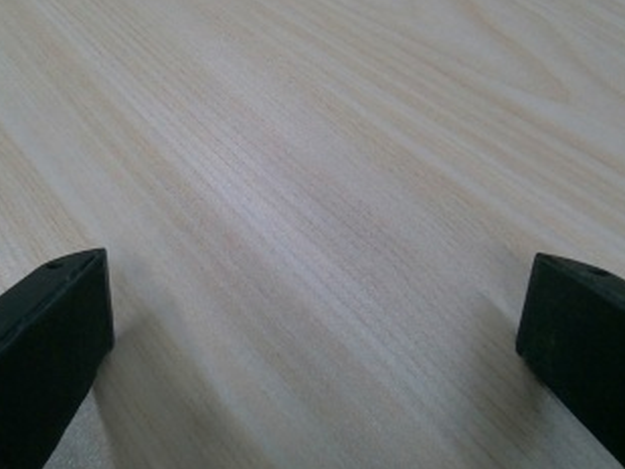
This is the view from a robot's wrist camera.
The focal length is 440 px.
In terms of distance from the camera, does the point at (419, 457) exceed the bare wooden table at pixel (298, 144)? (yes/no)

No.

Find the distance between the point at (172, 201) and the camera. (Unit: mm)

Roughly 112 millimetres.

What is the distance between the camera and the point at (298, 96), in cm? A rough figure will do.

Roughly 13 centimetres.

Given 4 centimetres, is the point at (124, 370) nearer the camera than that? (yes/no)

No.

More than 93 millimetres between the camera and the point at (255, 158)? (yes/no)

Yes.

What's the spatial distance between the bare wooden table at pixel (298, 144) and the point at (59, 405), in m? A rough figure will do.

Roughly 0.09 metres.

